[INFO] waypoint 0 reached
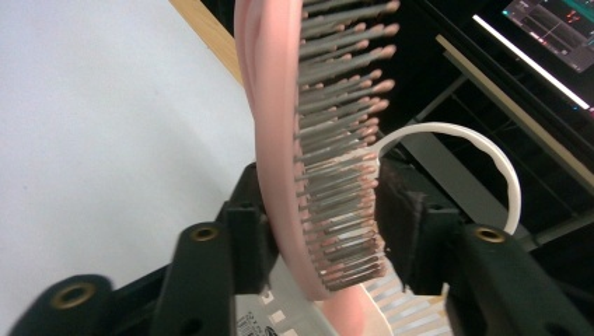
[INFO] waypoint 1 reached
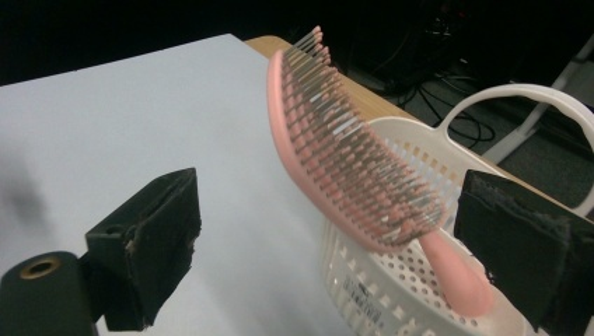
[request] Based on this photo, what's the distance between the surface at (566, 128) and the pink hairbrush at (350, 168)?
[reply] Going straight from the surface at (566, 128) to the pink hairbrush at (350, 168) covers 1930 millimetres.
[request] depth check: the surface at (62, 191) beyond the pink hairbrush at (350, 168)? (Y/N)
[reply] Y
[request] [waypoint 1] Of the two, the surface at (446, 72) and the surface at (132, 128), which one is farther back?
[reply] Comparing how far the surface at (446, 72) and the surface at (132, 128) are from the camera, the farther is the surface at (446, 72).
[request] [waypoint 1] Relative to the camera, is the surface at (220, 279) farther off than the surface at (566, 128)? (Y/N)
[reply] N
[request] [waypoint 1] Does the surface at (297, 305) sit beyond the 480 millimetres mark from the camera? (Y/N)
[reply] N
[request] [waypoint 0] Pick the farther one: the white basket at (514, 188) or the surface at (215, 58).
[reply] Given the white basket at (514, 188) and the surface at (215, 58), the farther one from the lens is the surface at (215, 58).
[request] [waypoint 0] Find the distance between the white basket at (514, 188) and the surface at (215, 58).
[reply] The straight-line distance between the white basket at (514, 188) and the surface at (215, 58) is 330 millimetres.
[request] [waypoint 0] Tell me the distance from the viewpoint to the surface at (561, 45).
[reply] In camera coordinates, the surface at (561, 45) has a depth of 1124 millimetres.
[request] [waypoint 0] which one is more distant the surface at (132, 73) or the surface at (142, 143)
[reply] Of the pair the surface at (132, 73) and the surface at (142, 143), the one farther out is the surface at (132, 73).
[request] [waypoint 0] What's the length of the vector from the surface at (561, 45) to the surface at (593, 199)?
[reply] A string stretched from the surface at (561, 45) to the surface at (593, 199) would measure 624 millimetres.
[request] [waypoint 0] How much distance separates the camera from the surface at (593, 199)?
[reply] In camera coordinates, the surface at (593, 199) has a depth of 1214 millimetres.
